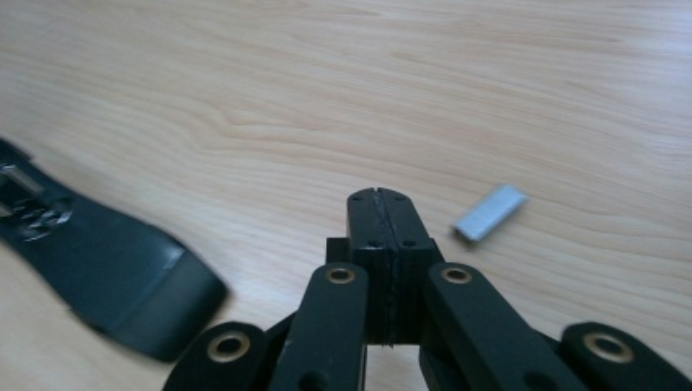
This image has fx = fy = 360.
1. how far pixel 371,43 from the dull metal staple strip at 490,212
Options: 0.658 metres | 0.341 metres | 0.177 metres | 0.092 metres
0.177 metres
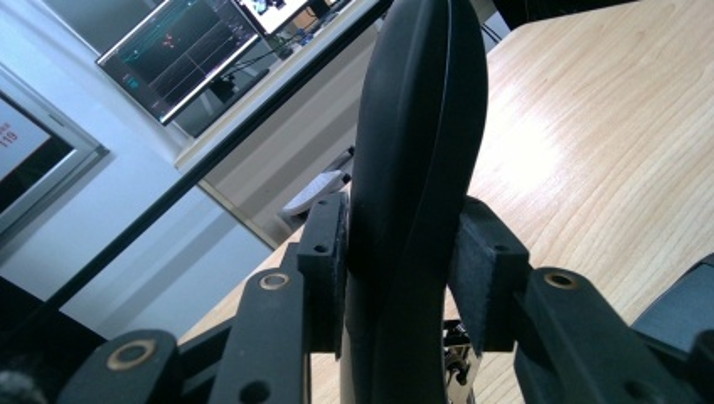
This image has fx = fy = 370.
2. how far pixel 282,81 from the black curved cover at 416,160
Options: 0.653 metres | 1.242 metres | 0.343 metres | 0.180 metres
1.242 metres
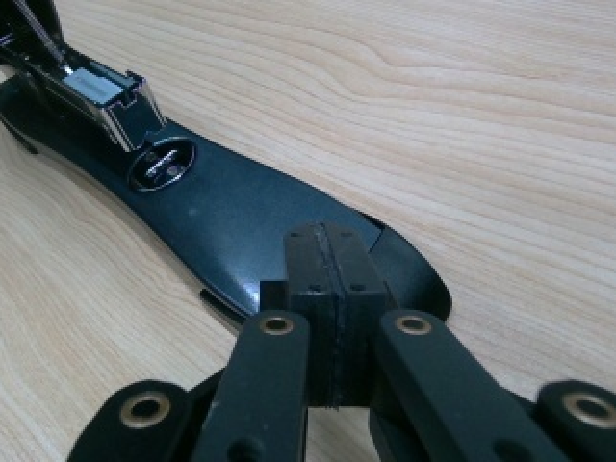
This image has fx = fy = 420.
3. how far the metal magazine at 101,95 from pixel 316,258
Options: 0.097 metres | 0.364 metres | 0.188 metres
0.097 metres
